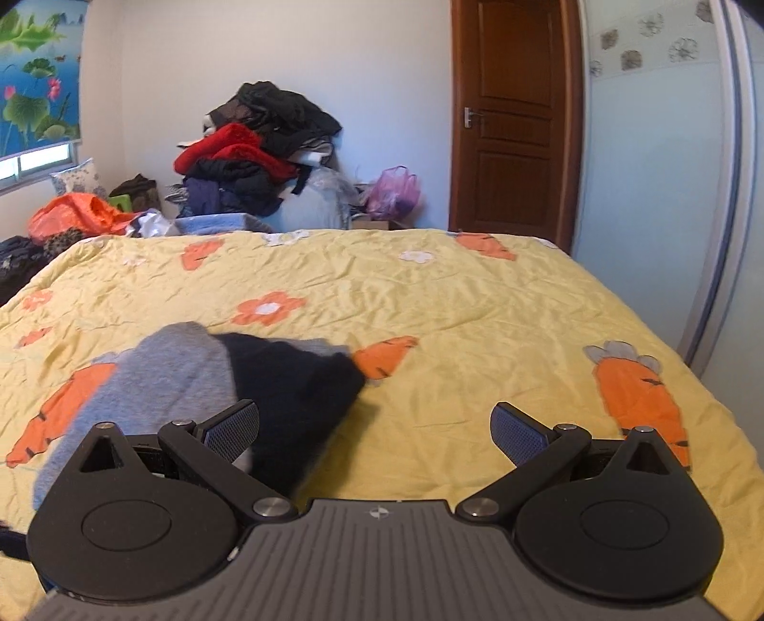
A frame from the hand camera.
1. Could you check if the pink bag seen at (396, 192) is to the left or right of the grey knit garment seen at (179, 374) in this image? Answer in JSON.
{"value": "right"}
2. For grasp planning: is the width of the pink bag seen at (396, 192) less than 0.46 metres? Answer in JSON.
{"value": true}
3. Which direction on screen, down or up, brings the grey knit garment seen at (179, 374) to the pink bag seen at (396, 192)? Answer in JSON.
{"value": "up"}
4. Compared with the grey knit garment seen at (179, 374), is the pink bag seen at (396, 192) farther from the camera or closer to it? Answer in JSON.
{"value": "farther"}
